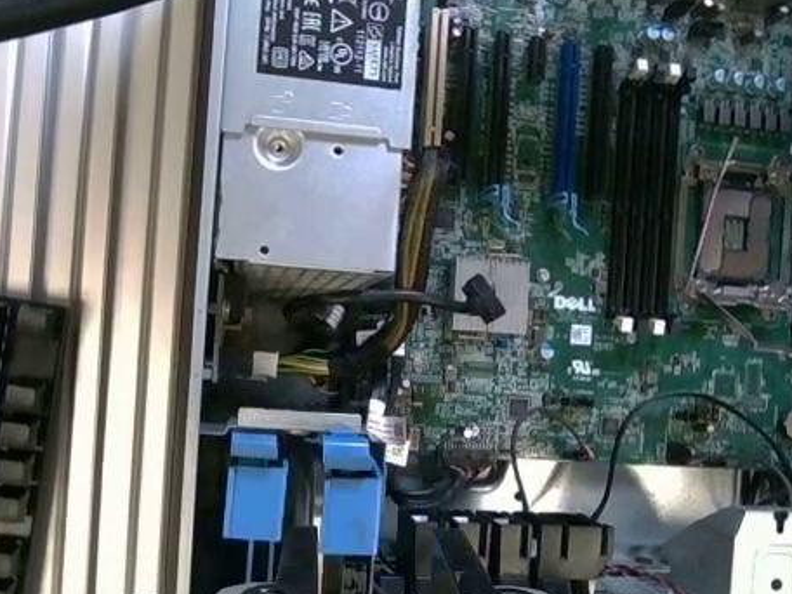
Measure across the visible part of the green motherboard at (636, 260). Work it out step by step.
Physical size: about 24.8 cm
Edges: (627, 411), (653, 1)
Size in the image = sqrt((653 - 627)^2 + (411 - 1)^2) = 411 px
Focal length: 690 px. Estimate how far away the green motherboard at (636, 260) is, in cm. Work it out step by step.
Depth = focal length * physical size / size in the image = 690 * 24.8 / 411 = 41.6 cm
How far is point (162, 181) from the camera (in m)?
0.392
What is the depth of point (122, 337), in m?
0.389
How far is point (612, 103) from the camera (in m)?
0.402
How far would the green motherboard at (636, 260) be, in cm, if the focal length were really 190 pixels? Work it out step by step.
Depth = focal length * physical size / size in the image = 190 * 24.8 / 411 = 11.5 cm
